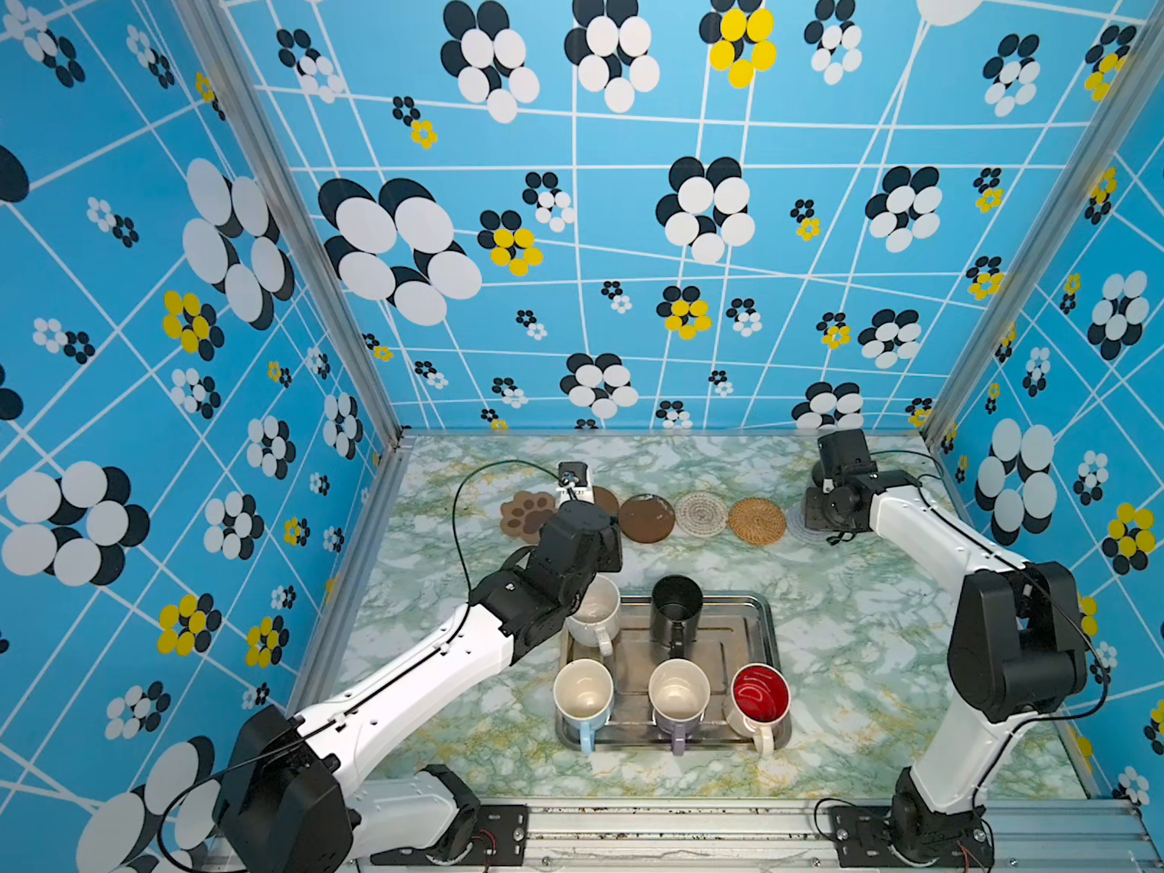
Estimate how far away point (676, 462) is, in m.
1.186
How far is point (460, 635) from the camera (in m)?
0.518
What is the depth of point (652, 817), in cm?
78.2
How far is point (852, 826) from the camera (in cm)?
75.3
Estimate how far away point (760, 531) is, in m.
1.066
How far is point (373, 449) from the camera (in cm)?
121.3
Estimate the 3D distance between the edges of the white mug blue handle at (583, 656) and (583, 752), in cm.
12.3
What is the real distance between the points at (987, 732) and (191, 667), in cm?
91.8
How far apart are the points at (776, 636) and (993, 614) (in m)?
0.463
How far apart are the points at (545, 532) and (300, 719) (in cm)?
25.8
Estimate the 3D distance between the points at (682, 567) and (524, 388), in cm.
50.1
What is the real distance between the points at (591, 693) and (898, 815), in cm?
43.0
